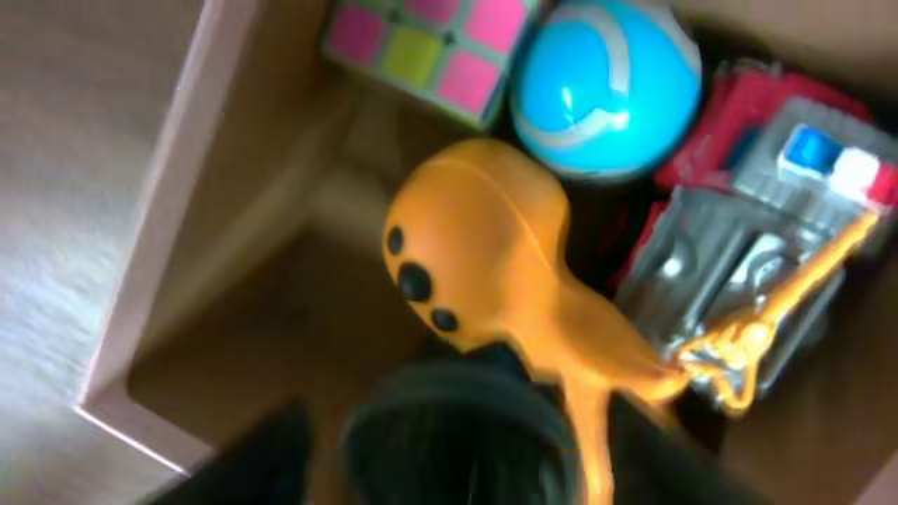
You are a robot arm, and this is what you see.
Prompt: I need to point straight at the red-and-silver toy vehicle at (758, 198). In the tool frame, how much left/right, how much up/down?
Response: right 8.2 cm, up 3.4 cm

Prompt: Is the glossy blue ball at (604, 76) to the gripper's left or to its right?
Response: right

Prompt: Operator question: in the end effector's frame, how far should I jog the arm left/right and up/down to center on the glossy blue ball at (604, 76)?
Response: right 4.5 cm, up 6.3 cm

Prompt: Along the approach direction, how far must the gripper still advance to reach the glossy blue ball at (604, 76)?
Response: 6.6 cm

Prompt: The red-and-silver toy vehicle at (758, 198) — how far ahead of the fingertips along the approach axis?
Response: 4.3 cm

